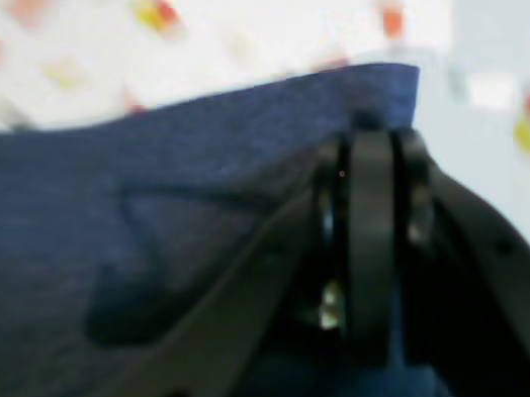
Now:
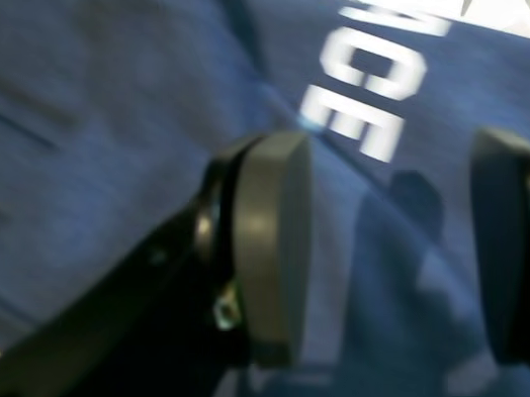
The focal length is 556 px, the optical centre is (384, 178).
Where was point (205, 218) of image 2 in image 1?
on the gripper
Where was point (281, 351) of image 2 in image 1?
on the gripper
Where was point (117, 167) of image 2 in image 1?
out of view
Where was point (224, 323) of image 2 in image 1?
on the gripper
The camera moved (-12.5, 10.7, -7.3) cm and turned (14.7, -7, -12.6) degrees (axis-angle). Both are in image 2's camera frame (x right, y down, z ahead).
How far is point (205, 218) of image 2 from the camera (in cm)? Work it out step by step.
Same point in image 1: it moves with the camera, so can't triangulate
Depth ≈ 8.5 cm
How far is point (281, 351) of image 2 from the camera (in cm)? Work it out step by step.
Same point in image 1: it moves with the camera, so can't triangulate
Depth ≈ 9.2 cm
